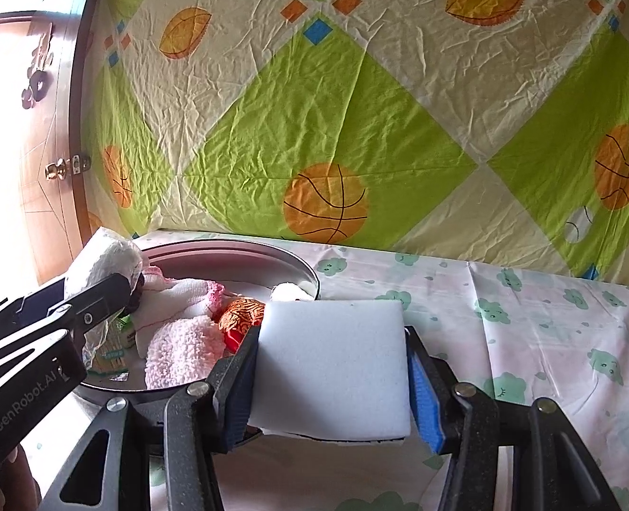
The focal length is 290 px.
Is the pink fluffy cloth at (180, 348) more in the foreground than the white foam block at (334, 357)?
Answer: nope
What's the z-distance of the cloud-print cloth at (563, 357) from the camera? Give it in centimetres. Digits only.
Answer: 20.5
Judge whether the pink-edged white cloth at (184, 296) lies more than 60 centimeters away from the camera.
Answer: nope
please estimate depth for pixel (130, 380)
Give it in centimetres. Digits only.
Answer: 19.9
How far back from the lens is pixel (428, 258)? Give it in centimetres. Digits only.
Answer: 45.7
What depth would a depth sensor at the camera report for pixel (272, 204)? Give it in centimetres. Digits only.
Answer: 50.5
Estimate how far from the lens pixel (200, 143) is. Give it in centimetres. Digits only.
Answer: 49.9
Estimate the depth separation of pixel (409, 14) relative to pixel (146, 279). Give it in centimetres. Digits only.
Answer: 4.3
